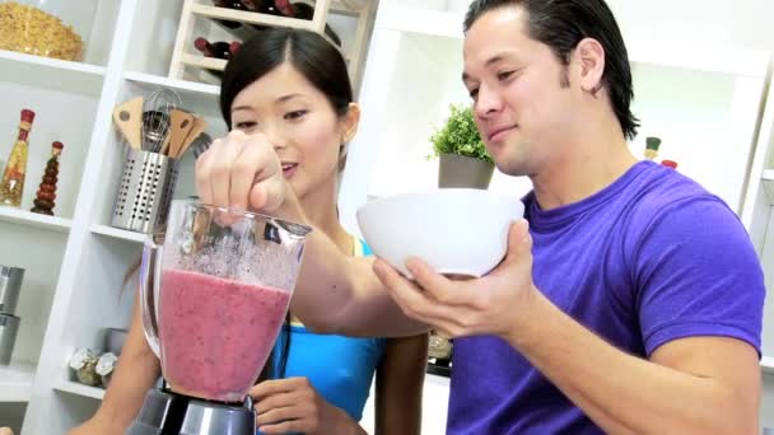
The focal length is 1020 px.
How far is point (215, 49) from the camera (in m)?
2.609
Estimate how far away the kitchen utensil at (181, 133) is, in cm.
254.9
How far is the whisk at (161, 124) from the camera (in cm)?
256.4
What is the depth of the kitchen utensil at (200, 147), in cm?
268.0
